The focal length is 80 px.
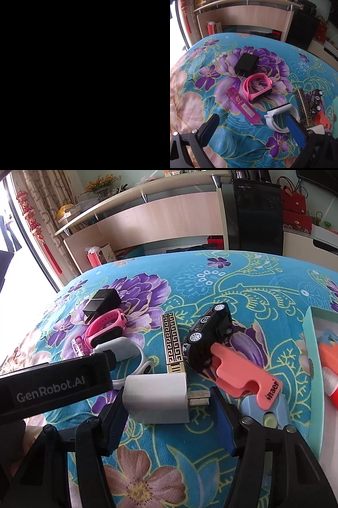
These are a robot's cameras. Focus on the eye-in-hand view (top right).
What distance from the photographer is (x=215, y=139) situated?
96mm

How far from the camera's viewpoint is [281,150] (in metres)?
0.092

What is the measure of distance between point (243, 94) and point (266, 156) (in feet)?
0.406

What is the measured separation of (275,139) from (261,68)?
0.526ft

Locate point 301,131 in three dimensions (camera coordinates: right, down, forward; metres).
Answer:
(0.052, 0.050, 0.063)

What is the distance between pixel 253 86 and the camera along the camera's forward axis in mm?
163

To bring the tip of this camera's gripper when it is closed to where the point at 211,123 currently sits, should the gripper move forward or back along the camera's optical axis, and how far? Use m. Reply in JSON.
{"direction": "back", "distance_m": 0.049}

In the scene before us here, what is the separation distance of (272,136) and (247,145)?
43 millimetres

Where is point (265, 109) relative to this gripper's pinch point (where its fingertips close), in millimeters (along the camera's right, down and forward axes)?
(23, 0, 9)

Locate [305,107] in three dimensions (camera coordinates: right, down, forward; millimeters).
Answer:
(100, 43, 125)

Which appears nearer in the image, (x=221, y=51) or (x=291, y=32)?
(x=221, y=51)

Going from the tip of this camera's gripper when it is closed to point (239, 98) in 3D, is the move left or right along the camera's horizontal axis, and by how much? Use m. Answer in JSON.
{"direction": "left", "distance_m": 0.022}

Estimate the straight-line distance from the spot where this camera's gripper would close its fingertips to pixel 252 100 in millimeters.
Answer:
20

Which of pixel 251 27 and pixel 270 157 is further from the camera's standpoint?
pixel 251 27

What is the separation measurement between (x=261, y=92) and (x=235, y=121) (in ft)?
0.220

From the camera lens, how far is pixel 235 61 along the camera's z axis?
7.88 inches

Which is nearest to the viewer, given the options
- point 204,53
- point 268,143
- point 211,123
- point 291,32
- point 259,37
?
point 211,123

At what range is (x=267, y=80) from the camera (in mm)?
160

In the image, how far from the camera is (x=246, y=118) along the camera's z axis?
0.125 meters

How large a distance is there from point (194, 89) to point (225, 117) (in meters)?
0.100

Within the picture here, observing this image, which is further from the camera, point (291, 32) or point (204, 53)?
point (291, 32)

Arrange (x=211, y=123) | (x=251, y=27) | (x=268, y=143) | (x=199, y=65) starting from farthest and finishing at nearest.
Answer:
(x=251, y=27) → (x=199, y=65) → (x=268, y=143) → (x=211, y=123)

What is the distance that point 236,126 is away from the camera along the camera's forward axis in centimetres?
11.4

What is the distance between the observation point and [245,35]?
304 mm

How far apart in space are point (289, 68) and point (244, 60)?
0.122m

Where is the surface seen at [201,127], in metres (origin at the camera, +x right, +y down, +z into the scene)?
(-0.059, 0.048, 0.065)

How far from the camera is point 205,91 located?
0.145 metres
